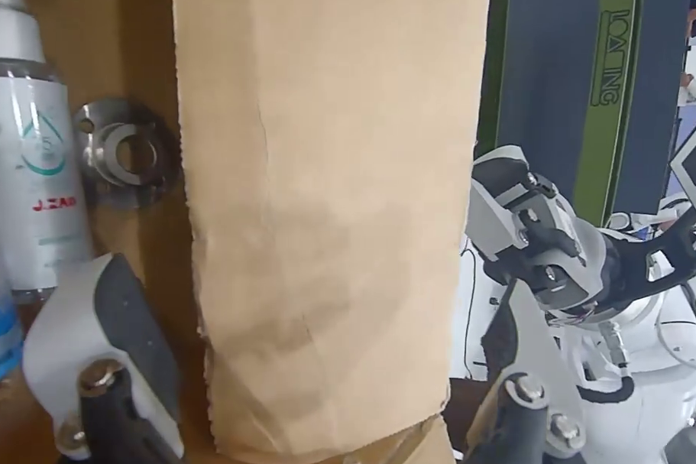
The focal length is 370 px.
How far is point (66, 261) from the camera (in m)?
0.153
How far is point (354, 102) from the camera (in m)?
0.129
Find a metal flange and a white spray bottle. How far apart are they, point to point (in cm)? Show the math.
Metal flange: at (124, 149), depth ≈ 17.7 cm
White spray bottle: at (19, 142), depth ≈ 13.4 cm
Gap in the image plane ≈ 2.1 cm
Depth gap = 17.7 - 13.4 = 4.3 cm
Distance = √(gap in the image plane² + depth gap²) = √(2.1² + 4.3²) = 4.8 cm
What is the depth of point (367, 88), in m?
0.129
